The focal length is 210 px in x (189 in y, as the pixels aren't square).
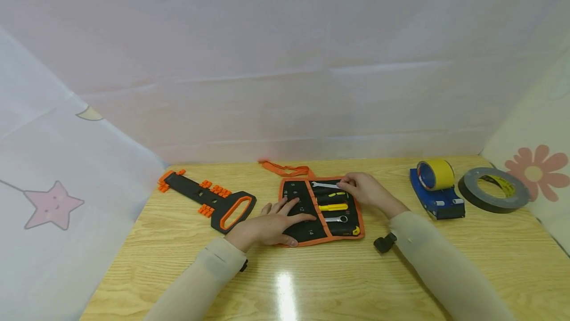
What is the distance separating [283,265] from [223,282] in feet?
0.452

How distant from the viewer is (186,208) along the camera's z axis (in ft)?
1.883

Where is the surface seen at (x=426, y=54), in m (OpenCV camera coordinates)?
(0.243, -0.210, 0.381)

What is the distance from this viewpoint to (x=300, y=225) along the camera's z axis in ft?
1.706

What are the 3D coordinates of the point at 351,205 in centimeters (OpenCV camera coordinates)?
(15.3, 12.9, 53.9)

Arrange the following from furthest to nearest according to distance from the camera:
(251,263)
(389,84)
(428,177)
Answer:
(428,177) → (251,263) → (389,84)

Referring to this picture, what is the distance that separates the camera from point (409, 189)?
1.886 ft

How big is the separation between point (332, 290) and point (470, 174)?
18.81 inches

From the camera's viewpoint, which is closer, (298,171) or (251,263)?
(251,263)

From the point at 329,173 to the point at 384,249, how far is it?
24.6 cm

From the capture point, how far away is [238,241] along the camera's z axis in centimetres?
38.9

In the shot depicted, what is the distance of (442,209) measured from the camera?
1.569 feet

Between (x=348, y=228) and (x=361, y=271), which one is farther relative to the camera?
(x=348, y=228)

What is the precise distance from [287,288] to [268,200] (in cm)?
22.7

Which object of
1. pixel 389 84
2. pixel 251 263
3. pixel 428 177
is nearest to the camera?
pixel 389 84

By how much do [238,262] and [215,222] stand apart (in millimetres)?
183

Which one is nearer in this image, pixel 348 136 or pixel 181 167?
pixel 348 136

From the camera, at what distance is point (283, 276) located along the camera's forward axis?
439 mm

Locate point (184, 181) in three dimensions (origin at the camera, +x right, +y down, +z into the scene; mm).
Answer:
(-320, 71, 630)

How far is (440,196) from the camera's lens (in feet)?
1.754

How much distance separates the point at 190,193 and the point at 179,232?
4.66 inches

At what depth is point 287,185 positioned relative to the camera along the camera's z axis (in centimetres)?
58.9

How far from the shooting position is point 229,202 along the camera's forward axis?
568 mm
